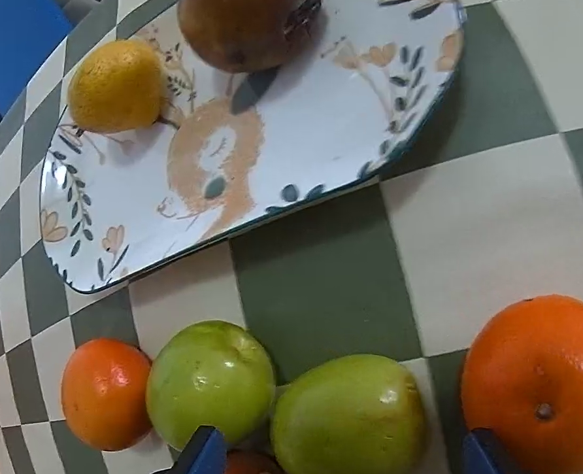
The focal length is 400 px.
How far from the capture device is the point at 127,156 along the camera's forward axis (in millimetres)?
236

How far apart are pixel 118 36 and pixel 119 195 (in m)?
0.15

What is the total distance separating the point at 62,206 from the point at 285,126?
0.566ft

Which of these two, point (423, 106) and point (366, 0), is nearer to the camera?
point (423, 106)

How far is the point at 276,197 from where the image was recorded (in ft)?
0.54

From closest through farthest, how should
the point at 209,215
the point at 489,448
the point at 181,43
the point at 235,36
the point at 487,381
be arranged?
1. the point at 489,448
2. the point at 487,381
3. the point at 235,36
4. the point at 209,215
5. the point at 181,43

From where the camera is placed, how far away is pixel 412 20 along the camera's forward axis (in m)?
0.15

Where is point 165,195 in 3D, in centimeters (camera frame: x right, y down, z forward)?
(-6.9, -2.5, 21.5)

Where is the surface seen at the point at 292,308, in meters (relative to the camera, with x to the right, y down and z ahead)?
(0.000, 0.032, 0.179)

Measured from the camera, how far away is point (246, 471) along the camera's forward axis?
14.4cm

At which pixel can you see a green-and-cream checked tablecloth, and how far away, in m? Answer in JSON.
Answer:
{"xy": [542, 99], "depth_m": 0.139}

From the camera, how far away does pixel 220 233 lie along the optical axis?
0.548ft

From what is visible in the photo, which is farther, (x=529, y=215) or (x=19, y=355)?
(x=19, y=355)

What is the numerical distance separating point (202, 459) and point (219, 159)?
0.14 meters

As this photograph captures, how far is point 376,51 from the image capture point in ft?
0.55

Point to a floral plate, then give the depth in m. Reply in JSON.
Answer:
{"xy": [398, 47], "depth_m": 0.160}

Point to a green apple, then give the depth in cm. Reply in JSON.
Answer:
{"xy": [349, 426], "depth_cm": 11.9}

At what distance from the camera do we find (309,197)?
149 millimetres

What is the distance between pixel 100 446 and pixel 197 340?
0.10 metres

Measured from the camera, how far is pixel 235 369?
147 millimetres

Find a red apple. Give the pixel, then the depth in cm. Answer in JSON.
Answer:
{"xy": [249, 4], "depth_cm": 14.7}
